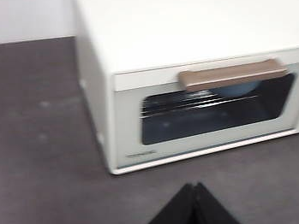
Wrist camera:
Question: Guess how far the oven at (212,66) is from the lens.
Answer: Around 0.448 meters.

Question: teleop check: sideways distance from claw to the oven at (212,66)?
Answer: Approximately 0.022 meters to the right.

